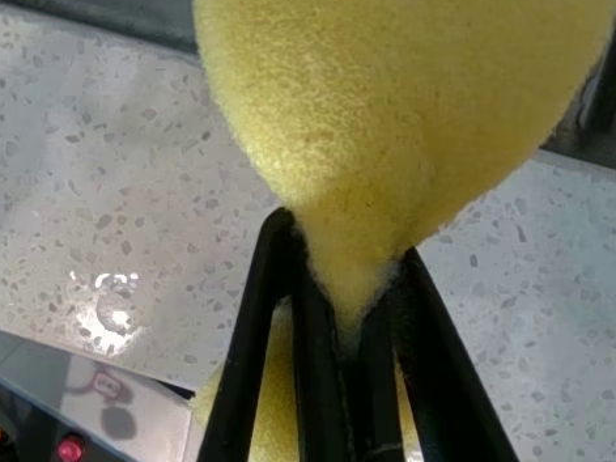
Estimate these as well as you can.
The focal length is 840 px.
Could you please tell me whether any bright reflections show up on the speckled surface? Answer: Yes, there is a bright, glaring reflection on the left side of the speckled surface.
nearer the camera? the spot at (222, 448) or the spot at (3, 299) Answer: the spot at (222, 448)
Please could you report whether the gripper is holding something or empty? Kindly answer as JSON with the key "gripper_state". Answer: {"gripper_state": "holding something"}
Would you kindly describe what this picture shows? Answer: A black gripper is pinching a soft yellow sponge-like object above a pale speckled countertop.
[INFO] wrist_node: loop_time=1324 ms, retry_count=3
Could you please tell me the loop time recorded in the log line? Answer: 1324 ms
Check the photo: how much farther is the spot at (120, 428) than the spot at (529, 414) in millimeters? Answer: 687 mm
The spot at (319, 210) from the spot at (309, 118), distance in millimeters? Answer: 11 mm
